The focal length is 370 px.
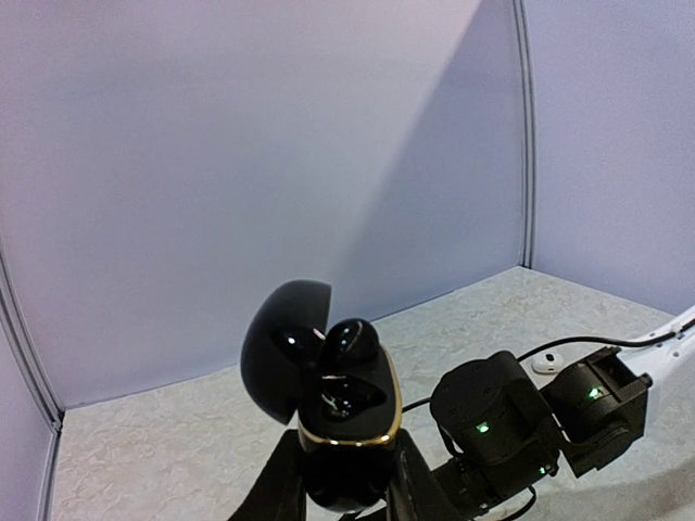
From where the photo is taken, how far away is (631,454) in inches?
12.13

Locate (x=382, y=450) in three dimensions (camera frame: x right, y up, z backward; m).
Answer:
(0.008, -0.038, -0.066)

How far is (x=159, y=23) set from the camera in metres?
0.443

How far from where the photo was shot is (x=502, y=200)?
89.8 centimetres

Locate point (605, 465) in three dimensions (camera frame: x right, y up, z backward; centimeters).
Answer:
(19.4, -15.6, -19.6)

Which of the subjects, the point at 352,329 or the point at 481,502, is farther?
the point at 481,502

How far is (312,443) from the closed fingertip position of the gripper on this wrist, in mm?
32

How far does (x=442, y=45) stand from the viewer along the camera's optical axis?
0.706 meters

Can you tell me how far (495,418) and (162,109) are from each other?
0.566m

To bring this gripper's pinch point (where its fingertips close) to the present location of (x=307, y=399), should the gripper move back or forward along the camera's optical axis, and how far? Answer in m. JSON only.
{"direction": "back", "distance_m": 0.018}

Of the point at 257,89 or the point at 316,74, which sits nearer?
the point at 257,89

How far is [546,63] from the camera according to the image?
0.790 m

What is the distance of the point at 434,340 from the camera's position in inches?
25.42

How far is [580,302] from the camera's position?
2.310 feet

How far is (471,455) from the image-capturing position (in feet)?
0.717

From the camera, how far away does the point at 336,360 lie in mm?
86

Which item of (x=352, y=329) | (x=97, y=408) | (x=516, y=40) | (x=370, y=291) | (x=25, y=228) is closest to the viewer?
(x=352, y=329)

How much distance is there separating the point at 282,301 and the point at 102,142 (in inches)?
20.74

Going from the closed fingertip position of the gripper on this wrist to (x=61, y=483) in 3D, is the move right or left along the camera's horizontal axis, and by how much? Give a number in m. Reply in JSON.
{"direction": "left", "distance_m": 0.372}

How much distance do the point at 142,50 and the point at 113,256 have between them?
0.321 meters

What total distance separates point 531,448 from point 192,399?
488 mm

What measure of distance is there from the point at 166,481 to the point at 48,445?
26.4 centimetres

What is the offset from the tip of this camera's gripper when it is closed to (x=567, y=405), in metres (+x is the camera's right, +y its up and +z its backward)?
(0.166, -0.059, -0.133)

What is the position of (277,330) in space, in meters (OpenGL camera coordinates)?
(-0.015, -0.017, -0.083)

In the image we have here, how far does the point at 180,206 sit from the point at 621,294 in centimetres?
99.2

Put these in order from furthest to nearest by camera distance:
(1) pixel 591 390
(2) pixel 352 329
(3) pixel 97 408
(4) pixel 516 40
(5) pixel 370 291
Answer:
(4) pixel 516 40 → (5) pixel 370 291 → (3) pixel 97 408 → (1) pixel 591 390 → (2) pixel 352 329

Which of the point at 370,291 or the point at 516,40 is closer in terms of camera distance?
the point at 370,291
